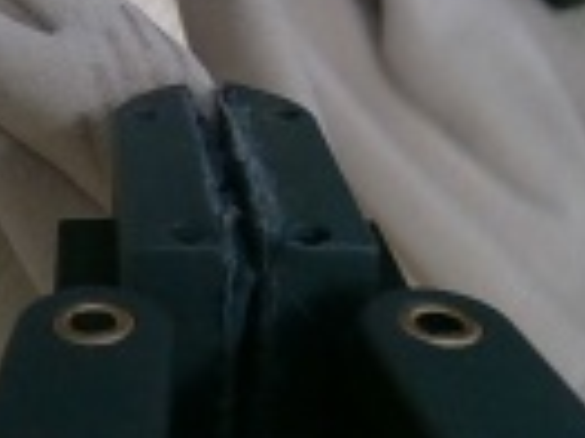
(1) Estimate depth: pixel (484, 346).
Solution: 7.4 cm
(2) is pixel (221, 118) closer than 6.3 cm to the camera
True or false?
Solution: false
(3) Let me check the distance from pixel (122, 391) to pixel (221, 118).
Solution: 4.9 cm
(4) what is the distance from camera to pixel (78, 248) minus the distance to pixel (122, 391)
Solution: 2.4 cm
(5) Depth reading at pixel (341, 2)?
Solution: 22.6 cm
(6) Is pixel (270, 100) nearer to the point the photo was taken from than pixel (229, 364)? True or false?
Solution: false
